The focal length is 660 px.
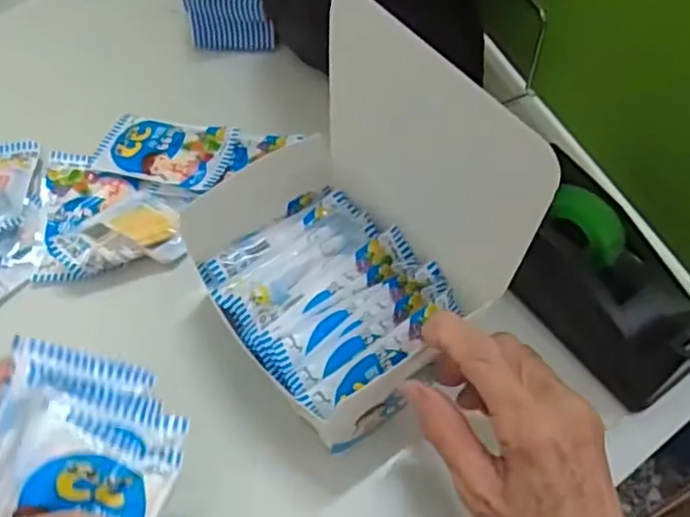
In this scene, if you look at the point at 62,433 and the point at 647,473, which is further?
the point at 647,473

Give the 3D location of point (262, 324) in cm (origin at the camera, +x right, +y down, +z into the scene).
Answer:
(-4.7, 3.7, 37.2)

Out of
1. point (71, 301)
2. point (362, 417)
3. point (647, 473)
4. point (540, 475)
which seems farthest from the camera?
point (647, 473)

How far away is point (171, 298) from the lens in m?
0.440

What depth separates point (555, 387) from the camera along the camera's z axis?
300mm

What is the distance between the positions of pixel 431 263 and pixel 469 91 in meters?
0.127

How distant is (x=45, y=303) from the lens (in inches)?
17.45

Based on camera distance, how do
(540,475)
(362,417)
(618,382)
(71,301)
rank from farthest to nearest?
(71,301)
(618,382)
(362,417)
(540,475)

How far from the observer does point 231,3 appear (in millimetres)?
521

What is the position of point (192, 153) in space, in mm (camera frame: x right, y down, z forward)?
(-112, -77, 486)

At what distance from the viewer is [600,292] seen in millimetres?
373

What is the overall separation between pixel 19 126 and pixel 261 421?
350 millimetres

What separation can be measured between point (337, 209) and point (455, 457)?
0.180 metres

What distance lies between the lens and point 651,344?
0.363 m

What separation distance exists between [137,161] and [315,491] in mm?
269

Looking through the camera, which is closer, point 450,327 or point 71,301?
point 450,327

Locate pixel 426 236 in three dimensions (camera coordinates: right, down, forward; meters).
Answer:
(0.046, -0.013, 0.379)

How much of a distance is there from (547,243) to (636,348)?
3.02 inches

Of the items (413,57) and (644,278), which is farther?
(644,278)

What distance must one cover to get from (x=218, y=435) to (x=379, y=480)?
0.097m

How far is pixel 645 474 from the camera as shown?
3.277ft

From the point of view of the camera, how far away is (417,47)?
28.3cm

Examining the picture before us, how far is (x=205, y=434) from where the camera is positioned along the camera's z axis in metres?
0.381
